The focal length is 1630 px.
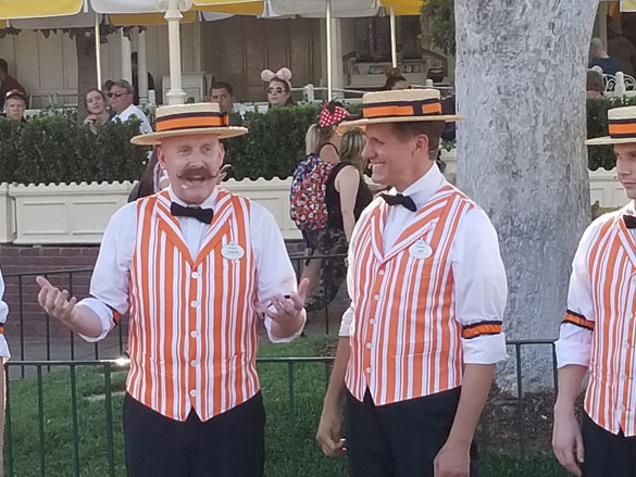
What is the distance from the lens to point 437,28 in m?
13.6

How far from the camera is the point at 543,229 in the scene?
7.84 metres

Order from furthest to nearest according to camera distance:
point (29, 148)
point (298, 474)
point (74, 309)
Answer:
point (29, 148) → point (298, 474) → point (74, 309)

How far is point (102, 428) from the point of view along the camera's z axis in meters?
8.43

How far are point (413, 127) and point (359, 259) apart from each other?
433 millimetres

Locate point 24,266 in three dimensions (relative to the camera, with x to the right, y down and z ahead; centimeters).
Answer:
(-239, 23, 1328)

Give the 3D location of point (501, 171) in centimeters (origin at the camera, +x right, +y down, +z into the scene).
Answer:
(89, -32, 783)

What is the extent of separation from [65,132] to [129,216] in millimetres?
8604

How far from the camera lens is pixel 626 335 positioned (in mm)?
4624

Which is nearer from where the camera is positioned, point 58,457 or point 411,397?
point 411,397

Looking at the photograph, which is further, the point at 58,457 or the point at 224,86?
the point at 224,86

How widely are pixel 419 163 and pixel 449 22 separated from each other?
8.65 m

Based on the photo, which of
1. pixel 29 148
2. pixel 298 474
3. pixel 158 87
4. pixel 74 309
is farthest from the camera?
pixel 158 87

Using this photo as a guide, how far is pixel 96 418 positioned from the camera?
866cm

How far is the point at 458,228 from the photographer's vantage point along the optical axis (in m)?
4.79

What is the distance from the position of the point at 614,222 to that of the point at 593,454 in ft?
2.21

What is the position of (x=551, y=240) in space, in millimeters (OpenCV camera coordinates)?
(1127, 10, 7853)

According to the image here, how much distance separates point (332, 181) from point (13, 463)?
384 cm

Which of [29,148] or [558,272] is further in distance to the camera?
[29,148]

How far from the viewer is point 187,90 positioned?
23.2m

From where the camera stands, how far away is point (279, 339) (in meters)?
5.14

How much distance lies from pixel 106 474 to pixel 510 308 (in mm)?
2109

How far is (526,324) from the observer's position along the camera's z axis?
26.1ft
